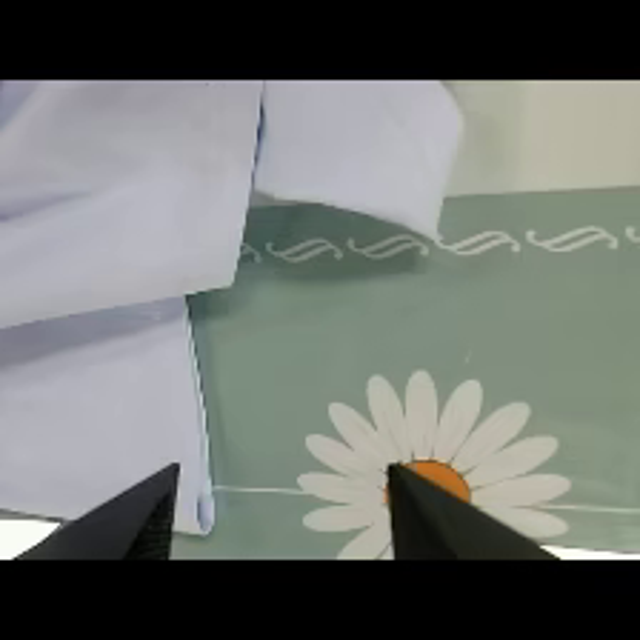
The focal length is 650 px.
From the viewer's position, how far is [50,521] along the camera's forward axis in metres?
0.355

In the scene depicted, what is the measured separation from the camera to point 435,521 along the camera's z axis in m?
0.154

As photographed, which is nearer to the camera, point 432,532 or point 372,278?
point 432,532

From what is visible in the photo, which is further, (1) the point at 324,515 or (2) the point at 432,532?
(1) the point at 324,515

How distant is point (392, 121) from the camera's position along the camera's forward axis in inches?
10.18

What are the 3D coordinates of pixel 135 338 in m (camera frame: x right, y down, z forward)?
(-0.067, -0.009, 0.310)

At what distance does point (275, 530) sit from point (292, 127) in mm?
188

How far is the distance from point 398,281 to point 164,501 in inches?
5.82

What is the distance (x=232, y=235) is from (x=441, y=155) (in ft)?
0.303

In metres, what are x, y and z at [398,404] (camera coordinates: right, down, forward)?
(0.053, 0.021, 0.290)

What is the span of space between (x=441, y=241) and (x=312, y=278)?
0.056 metres

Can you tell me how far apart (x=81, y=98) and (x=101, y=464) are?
174mm

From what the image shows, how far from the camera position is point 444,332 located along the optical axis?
27.7 cm

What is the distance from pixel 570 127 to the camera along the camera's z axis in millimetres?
246

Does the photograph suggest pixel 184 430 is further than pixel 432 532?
Yes

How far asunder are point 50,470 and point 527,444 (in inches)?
9.28

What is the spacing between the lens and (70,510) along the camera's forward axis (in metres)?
0.348

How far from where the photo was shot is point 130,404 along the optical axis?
321 mm

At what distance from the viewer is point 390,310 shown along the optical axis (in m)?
0.280

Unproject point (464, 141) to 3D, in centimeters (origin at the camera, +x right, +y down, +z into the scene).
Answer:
(7.3, -8.4, 25.5)

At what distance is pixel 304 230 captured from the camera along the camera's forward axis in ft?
0.914
